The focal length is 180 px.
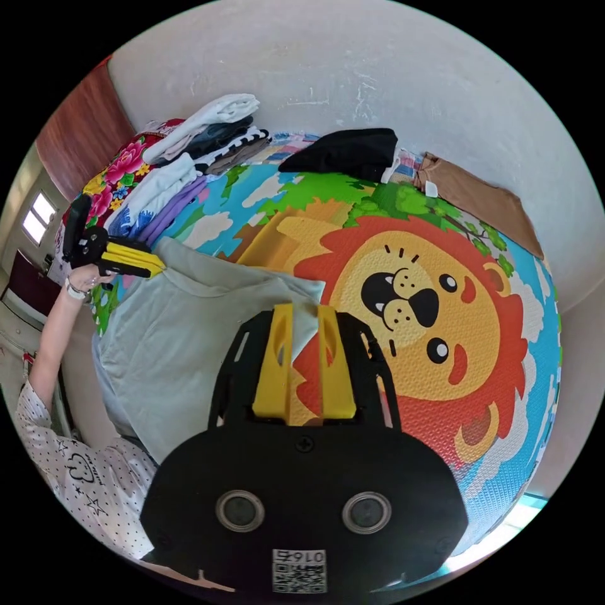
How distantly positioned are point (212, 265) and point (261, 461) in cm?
36.5

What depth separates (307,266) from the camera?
12.33 inches

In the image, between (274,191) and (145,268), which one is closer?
(145,268)

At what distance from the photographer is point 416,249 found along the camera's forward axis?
0.293 m

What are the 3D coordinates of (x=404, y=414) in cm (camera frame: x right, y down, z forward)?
(13.8, 14.4, 19.0)

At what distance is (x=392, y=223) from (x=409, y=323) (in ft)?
0.740

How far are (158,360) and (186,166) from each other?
0.638 m

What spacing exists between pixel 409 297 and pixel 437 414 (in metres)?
0.185

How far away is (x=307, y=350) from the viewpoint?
25.2cm

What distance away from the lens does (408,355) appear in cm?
22.3

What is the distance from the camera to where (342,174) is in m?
0.434

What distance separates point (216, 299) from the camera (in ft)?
0.975

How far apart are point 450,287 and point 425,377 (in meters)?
0.168

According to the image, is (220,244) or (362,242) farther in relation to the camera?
(220,244)

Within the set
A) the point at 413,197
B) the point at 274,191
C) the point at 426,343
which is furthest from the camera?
the point at 274,191

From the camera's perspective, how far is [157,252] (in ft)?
1.337

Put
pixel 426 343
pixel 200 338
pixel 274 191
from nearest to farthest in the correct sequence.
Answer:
pixel 426 343
pixel 200 338
pixel 274 191

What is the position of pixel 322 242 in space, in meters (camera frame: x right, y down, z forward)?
(0.040, -0.127, 0.332)

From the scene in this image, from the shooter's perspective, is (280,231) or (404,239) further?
(280,231)

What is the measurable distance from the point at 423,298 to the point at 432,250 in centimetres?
11.9

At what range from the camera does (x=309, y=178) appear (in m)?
0.445

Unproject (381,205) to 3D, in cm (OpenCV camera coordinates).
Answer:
(18.8, -24.1, 35.7)

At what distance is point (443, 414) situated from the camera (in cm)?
17.5
